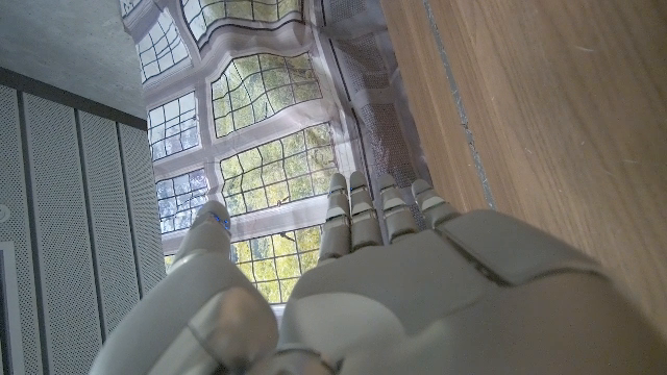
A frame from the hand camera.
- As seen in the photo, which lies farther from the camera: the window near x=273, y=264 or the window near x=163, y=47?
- The window near x=163, y=47
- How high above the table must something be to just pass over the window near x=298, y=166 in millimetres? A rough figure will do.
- 528mm
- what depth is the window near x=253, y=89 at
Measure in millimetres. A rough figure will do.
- 621mm
